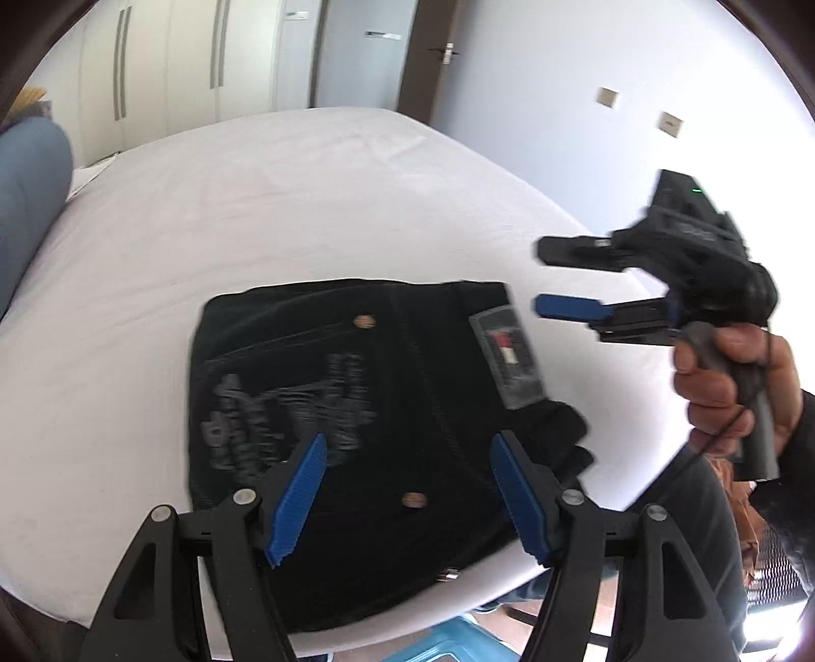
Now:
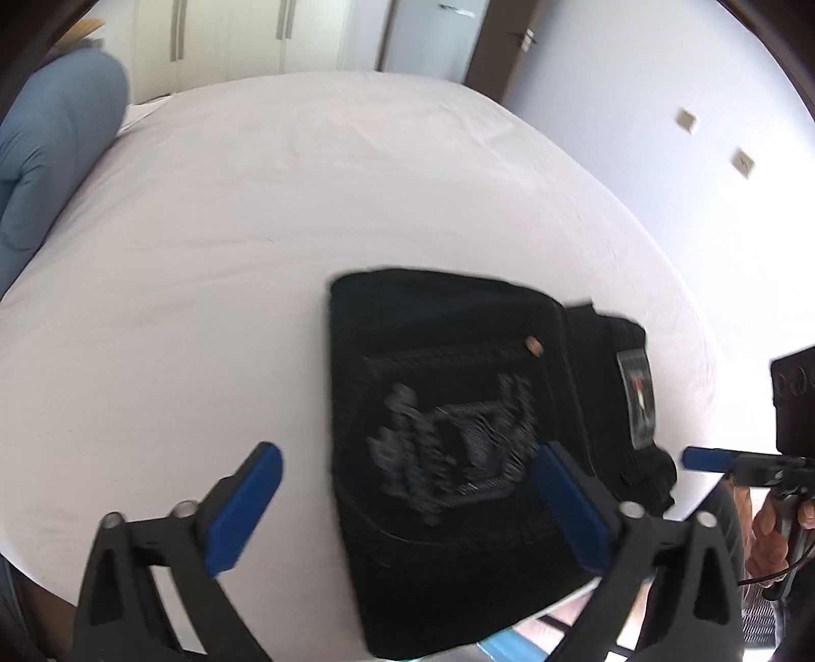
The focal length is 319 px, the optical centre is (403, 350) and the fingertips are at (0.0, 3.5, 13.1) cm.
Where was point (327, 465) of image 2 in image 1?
[187, 456]
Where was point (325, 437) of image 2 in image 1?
[186, 433]
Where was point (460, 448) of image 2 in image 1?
[287, 424]
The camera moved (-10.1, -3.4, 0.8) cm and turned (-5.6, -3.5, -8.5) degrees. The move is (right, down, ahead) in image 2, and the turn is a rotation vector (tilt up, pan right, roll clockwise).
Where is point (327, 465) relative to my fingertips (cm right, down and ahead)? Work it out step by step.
Same point in image 1: (187, 456)
Lens distortion: too large to triangulate
Estimated depth ≈ 19.6 cm
Right of the camera ≈ -5.0 cm
Down from the camera ≈ 7.6 cm
Offset = (right, down, depth) - fingertips = (-5.0, 7.6, 19.6) - (0.0, 3.5, 13.1) = (-5.0, 4.1, 6.5) cm
If I closed now, would that point be between the fingertips? no
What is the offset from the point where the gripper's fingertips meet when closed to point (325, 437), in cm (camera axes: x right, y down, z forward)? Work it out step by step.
Same point in image 1: (186, 433)
Lens distortion: too large to triangulate
Estimated depth ≈ 20.7 cm
Right of the camera ≈ -5.3 cm
Down from the camera ≈ 6.0 cm
Offset = (right, down, depth) - fingertips = (-5.3, 6.0, 20.7) - (0.0, 3.5, 13.1) = (-5.3, 2.5, 7.6) cm
If I closed now, would that point be between the fingertips? no
